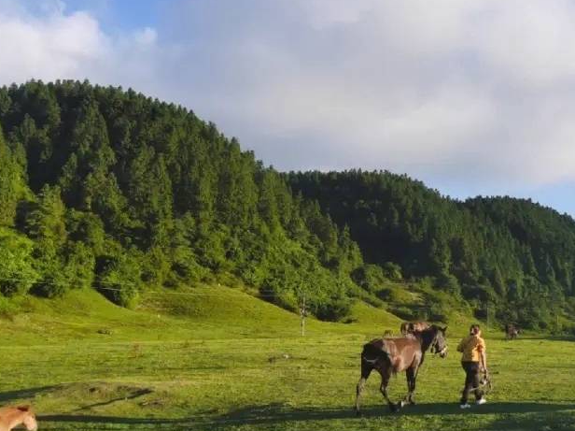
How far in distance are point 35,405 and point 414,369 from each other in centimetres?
1097

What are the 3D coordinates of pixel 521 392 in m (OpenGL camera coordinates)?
(7.85, -5.91, -22.85)

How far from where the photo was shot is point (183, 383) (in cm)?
2422

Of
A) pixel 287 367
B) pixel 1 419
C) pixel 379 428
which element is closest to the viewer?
pixel 1 419

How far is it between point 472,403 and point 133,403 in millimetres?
9867

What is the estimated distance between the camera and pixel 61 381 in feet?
90.8

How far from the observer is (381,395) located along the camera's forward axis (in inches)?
861

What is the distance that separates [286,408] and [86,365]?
1857 centimetres

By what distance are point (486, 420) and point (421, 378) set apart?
10.2 meters

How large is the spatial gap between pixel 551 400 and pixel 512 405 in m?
1.98

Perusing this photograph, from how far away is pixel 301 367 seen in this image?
31184mm

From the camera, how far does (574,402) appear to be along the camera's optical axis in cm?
2068

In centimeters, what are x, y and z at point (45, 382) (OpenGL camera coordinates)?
(-933, -646, -2795)

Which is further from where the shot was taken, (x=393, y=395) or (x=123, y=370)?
(x=123, y=370)

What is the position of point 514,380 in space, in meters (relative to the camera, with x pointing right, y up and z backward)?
(8.92, -6.44, -26.70)

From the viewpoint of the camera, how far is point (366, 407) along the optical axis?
1967 centimetres

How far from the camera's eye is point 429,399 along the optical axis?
21.3 m

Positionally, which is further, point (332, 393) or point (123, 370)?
point (123, 370)

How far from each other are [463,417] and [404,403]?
117 inches

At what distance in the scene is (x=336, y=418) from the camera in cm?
1799

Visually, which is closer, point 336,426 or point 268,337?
point 336,426

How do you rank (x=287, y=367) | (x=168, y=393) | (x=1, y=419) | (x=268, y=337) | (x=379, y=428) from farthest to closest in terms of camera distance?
(x=268, y=337), (x=287, y=367), (x=168, y=393), (x=379, y=428), (x=1, y=419)

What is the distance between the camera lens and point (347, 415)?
18.4 metres
